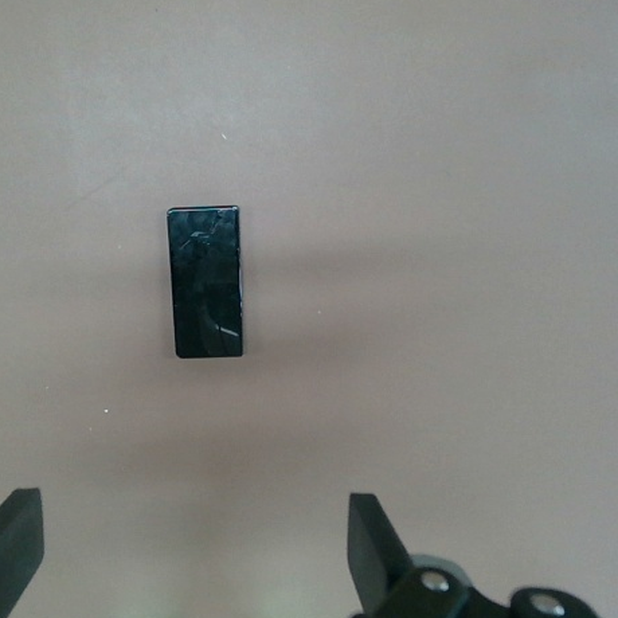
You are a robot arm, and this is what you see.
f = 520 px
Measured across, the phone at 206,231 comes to 7.0 cm.
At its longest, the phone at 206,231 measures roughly 15.7 cm.
